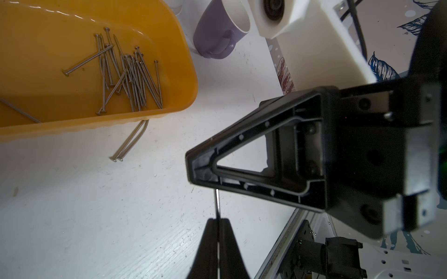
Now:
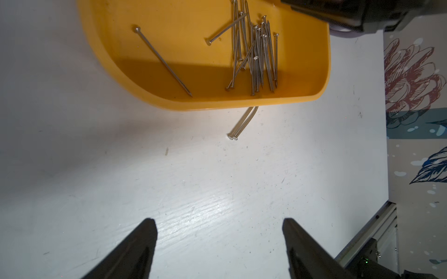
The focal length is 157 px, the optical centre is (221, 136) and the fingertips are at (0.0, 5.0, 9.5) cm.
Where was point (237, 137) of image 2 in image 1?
[122, 158]
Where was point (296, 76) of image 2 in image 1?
[178, 91]
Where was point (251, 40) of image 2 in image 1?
[123, 67]
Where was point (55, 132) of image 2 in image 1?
out of view
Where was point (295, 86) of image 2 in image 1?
[178, 98]
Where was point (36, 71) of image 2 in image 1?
out of view
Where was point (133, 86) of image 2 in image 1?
out of view
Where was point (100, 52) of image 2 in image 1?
out of view
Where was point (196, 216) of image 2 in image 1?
[73, 257]
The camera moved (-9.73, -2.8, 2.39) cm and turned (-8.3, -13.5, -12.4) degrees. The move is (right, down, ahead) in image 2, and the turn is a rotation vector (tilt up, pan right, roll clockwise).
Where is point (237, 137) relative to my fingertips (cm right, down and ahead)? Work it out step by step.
Match in image 1: (122, 158)
Lens distortion: small
Without the rotation = (122, 158) rotated by (8.3, 13.5, 12.4) degrees = (168, 118)
Shift in x = 168 − 237 = -69 px
Pixels from centre = 168 − 221 = -53 px
Depth = (focal length × move right − pixels from centre × move ahead) / shift = (157 × (-9.73) − (-53) × 2.39) / (-69) = (-1527.61 − (-126.67)) / (-69) = -1400.94 / (-69) = 20.3 cm
Right of the camera = (x − centre x) × depth / focal length = (237 − 221) × 20.3 / 157 = 2.1 cm
Down from the camera = (y − centre y) × depth / focal length = (137 − 136) × 20.3 / 157 = 0.1 cm
Offset = (right, down, depth) − fingertips = (2.1, 0.1, 20.3) − (0.0, 5.0, 9.5) = (2.1, -4.9, 10.8) cm
Between the fingers? no
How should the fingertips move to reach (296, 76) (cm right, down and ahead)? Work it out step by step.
Match in image 1: (178, 91)
Lens distortion: small
Without the rotation = (178, 91) rotated by (8.3, 13.5, 12.4) degrees = (228, 62)
Shift in x = 228 − 296 = -68 px
Pixels from centre = 228 − 221 = 7 px
Depth = (focal length × move right − pixels from centre × move ahead) / shift = (157 × (-9.73) − 7 × 2.39) / (-68) = (-1527.61 − 16.73) / (-68) = -1544.34 / (-68) = 22.7 cm
Right of the camera ≈ 10.9 cm
Down from the camera ≈ -8.2 cm
Offset = (right, down, depth) − fingertips = (10.9, -8.2, 22.7) − (0.0, 5.0, 9.5) = (10.9, -13.2, 13.2) cm
Between the fingers? no
